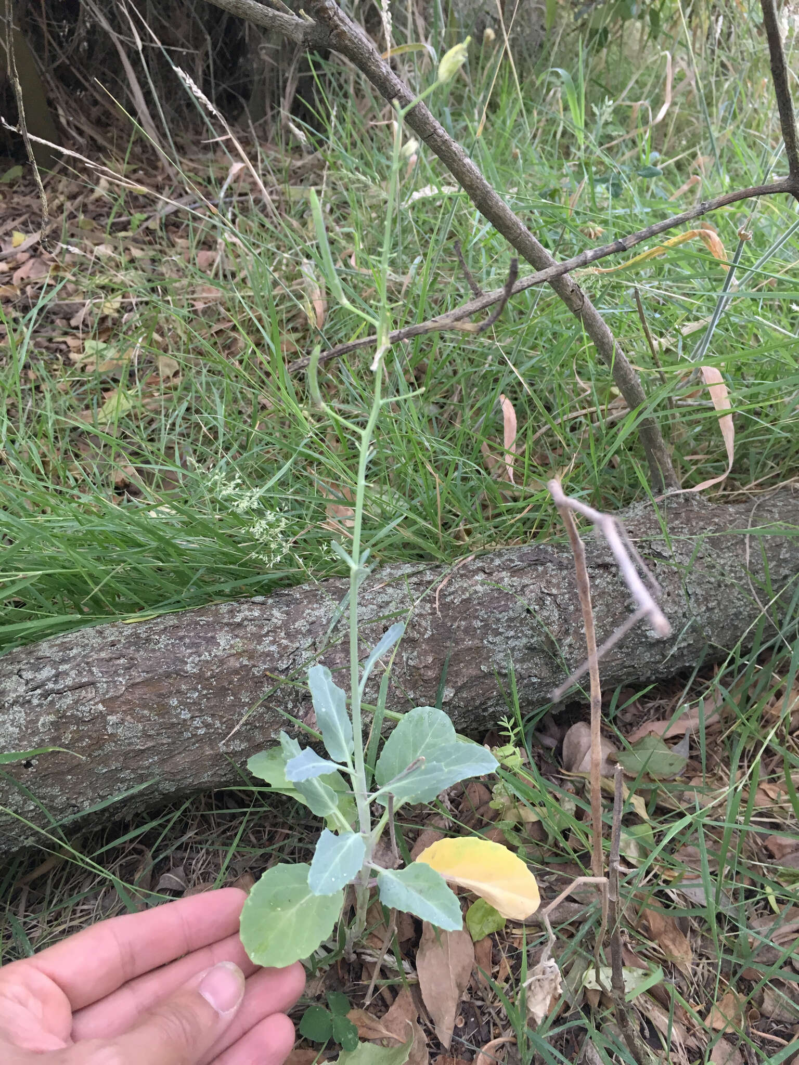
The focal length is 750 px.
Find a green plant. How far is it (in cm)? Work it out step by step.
Location: (349, 763)
Edges: (349, 948), (401, 117)
Size in the image = √((401 - 349)² + (948 - 117)²) = 833 px
Physical size ≈ 36.9 cm
Distance = focal length · physical size / size in the image = 750 · 36.9 / 833 = 33.2 cm
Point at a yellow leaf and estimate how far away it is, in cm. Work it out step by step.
Location: (486, 873)
Edges: (432, 845), (539, 902)
Size in the image = √((539 - 432)² + (902 - 845)²) = 121 px
Physical size ≈ 5.5 cm
Distance = focal length · physical size / size in the image = 750 · 5.5 / 121 = 34.1 cm
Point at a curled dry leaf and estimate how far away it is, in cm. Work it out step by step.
Location: (443, 975)
Edges: (443, 1047), (445, 932)
Size in the image = √((445 - 443)² + (1047 - 932)²) = 115 px
Physical size ≈ 5.9 cm
Distance = focal length · physical size / size in the image = 750 · 5.9 / 115 = 38.5 cm
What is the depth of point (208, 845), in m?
0.44
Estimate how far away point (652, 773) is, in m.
0.44
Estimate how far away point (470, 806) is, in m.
0.44
